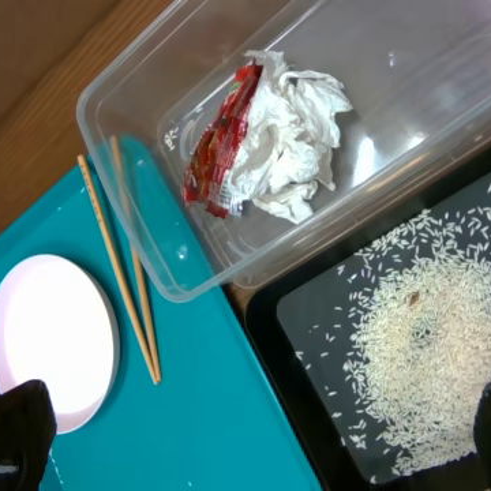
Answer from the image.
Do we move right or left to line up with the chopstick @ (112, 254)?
Left.
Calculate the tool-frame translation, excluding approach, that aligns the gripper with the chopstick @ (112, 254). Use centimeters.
15.0 centimeters to the left, then 12.0 centimeters down.
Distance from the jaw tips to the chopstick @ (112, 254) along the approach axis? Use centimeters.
Approx. 32.0 centimeters.
